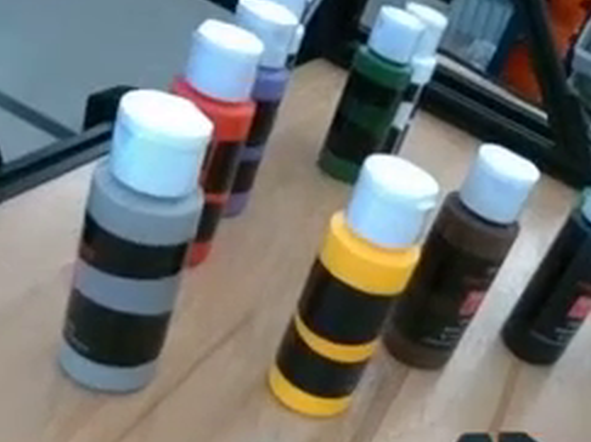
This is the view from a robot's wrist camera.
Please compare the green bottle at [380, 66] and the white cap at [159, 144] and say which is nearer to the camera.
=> The white cap.
